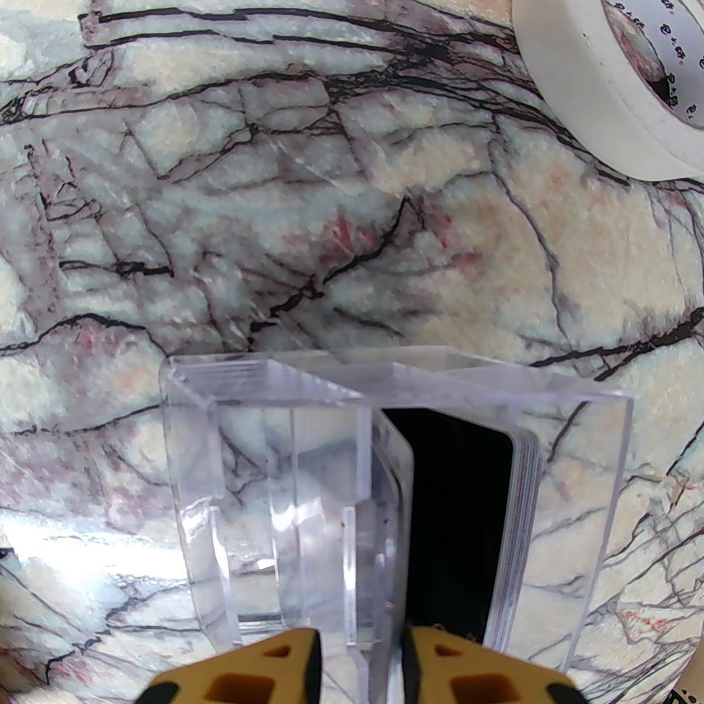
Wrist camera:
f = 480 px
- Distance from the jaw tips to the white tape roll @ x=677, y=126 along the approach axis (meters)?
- 0.100 m
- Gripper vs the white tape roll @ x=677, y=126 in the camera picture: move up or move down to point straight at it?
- Up
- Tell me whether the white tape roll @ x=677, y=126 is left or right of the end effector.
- Right
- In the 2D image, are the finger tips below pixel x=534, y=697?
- No
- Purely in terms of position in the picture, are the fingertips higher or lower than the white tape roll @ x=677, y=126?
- Lower
